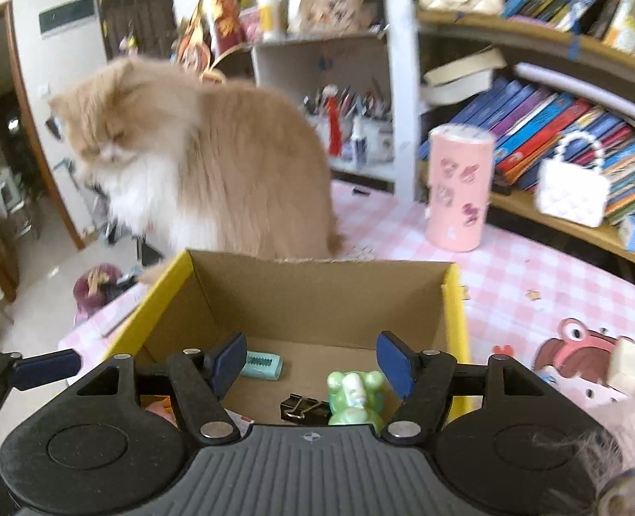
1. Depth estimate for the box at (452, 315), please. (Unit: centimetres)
20.4
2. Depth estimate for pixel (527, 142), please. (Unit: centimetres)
42.4
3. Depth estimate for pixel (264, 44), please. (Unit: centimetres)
63.7
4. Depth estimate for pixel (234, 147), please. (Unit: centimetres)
31.6
